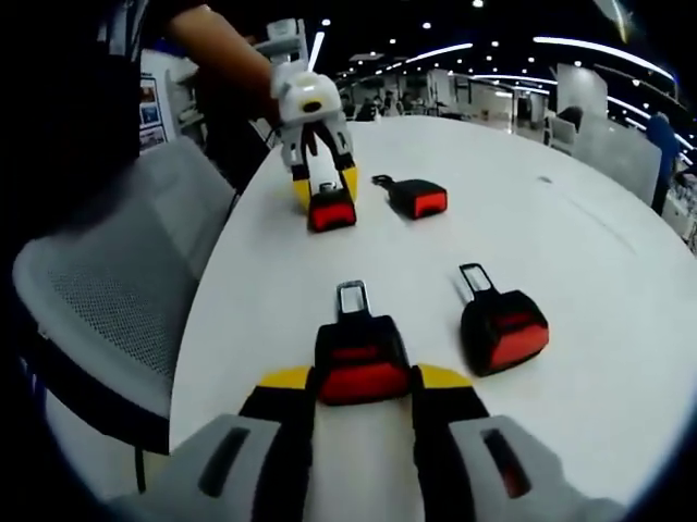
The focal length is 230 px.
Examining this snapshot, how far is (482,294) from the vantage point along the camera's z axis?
135mm

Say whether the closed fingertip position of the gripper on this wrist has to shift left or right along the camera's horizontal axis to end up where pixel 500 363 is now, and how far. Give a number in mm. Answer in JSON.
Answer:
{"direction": "right", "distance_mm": 74}

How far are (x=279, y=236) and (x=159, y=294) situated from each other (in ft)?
0.513

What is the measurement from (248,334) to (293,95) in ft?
0.814

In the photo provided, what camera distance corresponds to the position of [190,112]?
4.790 ft

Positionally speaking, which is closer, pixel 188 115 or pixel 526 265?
pixel 526 265

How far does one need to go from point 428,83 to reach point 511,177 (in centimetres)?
599.4

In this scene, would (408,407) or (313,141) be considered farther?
(313,141)

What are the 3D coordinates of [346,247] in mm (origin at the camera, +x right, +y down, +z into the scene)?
(-9, -19, 227)

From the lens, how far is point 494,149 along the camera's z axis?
51.7 cm

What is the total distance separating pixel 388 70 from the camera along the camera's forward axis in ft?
13.785

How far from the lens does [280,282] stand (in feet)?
0.657

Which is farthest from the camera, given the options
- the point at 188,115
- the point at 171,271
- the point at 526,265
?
the point at 188,115

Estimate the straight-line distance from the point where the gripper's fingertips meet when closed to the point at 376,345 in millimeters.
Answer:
23

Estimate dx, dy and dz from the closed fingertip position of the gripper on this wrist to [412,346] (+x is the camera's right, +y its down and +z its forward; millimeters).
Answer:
(32, -11, 12)

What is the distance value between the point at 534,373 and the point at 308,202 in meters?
0.291

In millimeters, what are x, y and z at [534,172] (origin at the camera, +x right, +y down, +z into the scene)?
(398, -211, 367)

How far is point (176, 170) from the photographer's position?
251 millimetres

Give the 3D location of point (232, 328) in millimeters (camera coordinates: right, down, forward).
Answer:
(-101, 51, 164)

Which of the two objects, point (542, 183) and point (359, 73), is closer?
point (542, 183)

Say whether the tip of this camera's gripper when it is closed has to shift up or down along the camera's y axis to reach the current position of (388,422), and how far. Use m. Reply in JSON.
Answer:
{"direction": "down", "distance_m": 0.023}

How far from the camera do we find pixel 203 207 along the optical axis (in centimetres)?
30.0

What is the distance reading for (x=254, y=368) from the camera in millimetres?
136

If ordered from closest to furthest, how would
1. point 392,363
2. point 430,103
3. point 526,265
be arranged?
point 392,363 < point 526,265 < point 430,103

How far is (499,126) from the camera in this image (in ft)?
12.842

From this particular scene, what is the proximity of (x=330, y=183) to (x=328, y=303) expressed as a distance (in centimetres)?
25.9

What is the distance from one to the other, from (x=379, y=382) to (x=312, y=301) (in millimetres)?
94
